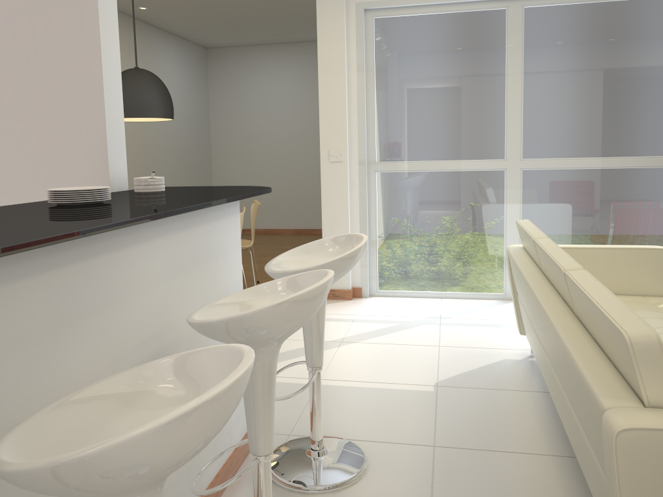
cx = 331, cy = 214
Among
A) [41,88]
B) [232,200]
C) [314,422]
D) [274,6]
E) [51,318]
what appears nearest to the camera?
[51,318]

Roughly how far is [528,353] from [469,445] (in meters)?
1.38

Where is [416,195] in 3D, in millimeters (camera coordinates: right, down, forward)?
(786, -175, 5291)

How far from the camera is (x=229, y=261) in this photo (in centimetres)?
244

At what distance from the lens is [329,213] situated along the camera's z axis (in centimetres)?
531

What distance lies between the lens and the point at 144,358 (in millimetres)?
1755

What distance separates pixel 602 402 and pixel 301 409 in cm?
194

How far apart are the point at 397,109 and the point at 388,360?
7.95ft

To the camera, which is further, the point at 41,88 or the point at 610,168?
the point at 610,168

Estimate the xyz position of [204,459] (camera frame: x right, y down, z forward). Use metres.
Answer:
(-0.48, 0.94, 2.19)

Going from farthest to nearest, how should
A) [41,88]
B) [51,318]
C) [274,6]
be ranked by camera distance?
[274,6]
[41,88]
[51,318]

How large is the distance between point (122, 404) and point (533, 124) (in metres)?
4.61

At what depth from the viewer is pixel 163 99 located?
4.97m

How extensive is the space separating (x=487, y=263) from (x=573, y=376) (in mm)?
3510

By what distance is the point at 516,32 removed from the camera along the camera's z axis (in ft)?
16.2

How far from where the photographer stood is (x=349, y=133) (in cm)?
528

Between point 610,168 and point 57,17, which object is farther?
point 610,168

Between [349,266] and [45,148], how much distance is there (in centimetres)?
157

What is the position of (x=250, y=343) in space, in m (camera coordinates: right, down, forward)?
(-0.23, 0.36, 1.60)

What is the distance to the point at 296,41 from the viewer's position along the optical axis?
9.33m

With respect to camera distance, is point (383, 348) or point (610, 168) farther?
point (610, 168)

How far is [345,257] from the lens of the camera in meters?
2.25

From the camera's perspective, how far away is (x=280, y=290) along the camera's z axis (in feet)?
6.26
